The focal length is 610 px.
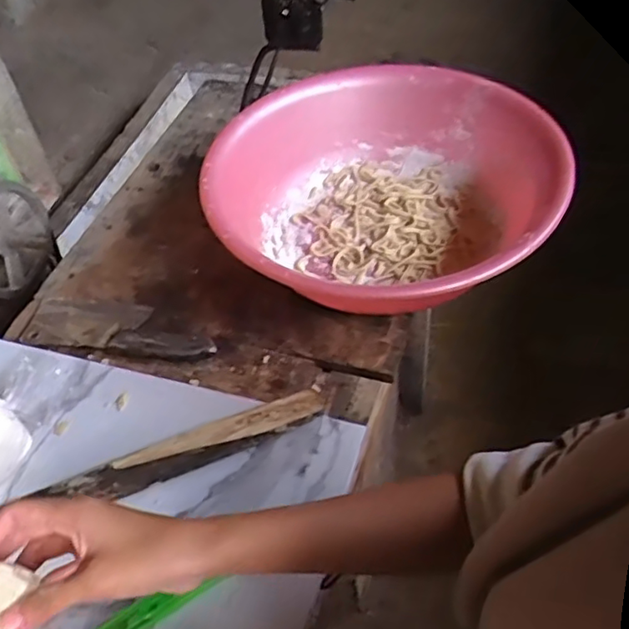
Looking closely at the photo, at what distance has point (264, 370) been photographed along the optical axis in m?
0.672

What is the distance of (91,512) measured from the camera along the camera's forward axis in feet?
1.135

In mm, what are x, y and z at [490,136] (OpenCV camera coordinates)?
(224, -227, 783)

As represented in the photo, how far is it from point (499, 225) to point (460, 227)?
1.87 inches

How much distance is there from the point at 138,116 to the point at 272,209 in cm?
157.2

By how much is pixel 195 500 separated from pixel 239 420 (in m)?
0.083

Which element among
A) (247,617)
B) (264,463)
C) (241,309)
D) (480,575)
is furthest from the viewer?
(241,309)

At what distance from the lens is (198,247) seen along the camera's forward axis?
2.628 feet

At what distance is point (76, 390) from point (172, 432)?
0.122m

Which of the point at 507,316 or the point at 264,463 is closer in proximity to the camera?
the point at 264,463

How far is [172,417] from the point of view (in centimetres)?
63.3

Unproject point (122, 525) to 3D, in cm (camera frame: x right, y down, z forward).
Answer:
(-10.9, 11.9, 34.7)

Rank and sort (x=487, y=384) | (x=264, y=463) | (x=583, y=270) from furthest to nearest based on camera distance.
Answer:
(x=487, y=384), (x=583, y=270), (x=264, y=463)

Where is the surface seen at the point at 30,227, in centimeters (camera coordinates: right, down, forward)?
(-50.5, -15.5, 109.1)

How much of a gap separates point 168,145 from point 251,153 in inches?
8.79

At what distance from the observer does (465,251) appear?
0.740 metres

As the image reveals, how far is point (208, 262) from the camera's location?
78.6cm

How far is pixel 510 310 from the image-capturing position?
1.595 m

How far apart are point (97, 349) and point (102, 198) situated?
4.639 ft

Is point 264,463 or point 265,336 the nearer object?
point 264,463

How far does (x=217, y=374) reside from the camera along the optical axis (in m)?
0.672

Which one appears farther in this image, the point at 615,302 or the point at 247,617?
the point at 615,302

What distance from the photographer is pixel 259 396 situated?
65.0cm
